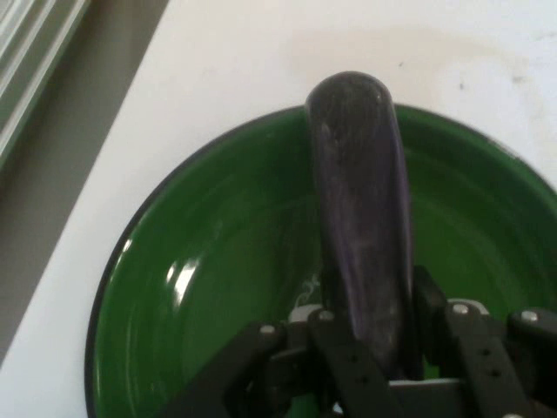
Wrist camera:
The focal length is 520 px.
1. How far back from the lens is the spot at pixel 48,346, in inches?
10.4 in.
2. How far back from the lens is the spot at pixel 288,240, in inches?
10.5 in.
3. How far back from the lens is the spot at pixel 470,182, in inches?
10.0 in.
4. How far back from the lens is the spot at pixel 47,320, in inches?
10.6 in.
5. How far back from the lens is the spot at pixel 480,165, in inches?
9.8 in.
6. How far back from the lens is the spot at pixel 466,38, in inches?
12.1 in.
